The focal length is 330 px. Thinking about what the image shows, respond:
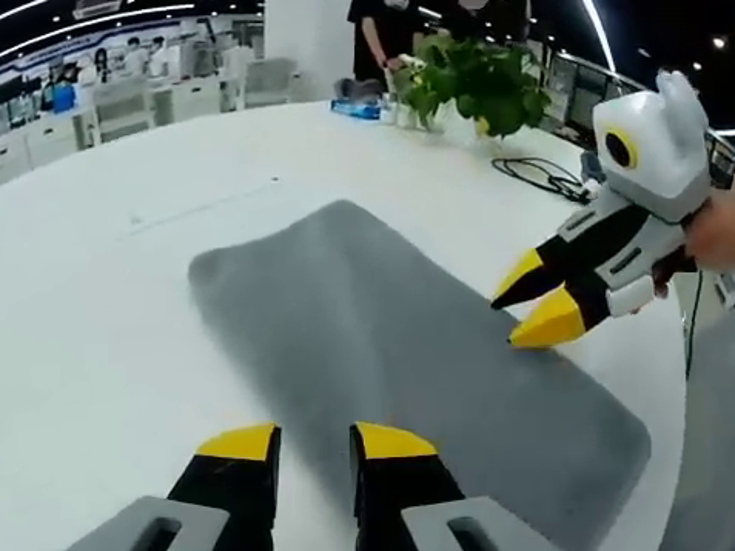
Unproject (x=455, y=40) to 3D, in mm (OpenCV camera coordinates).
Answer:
(237, -574, 634)

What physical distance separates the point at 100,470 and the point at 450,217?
0.425 meters

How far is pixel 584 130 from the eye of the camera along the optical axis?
5092 millimetres

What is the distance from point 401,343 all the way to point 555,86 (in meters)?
7.615

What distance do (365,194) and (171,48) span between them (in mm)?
3778

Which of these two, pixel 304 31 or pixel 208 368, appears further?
pixel 304 31

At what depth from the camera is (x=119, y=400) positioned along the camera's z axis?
151 mm

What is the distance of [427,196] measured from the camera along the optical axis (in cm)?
44.6

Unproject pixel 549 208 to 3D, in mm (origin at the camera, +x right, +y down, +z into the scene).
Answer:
(323, -116, 504)

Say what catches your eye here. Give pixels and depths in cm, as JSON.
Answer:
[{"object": "white table", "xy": [63, 320], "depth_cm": 18.4}, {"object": "grey towel", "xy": [385, 350], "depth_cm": 21.9}, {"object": "potted plant", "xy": [470, 80], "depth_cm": 60.3}]

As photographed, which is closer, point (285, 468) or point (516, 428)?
point (285, 468)

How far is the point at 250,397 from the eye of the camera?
0.176 meters

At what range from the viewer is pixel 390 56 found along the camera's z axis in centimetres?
135.7

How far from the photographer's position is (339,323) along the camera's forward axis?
0.233 meters

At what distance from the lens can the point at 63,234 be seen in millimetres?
279

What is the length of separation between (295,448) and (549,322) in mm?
162

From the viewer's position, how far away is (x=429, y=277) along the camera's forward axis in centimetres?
29.0
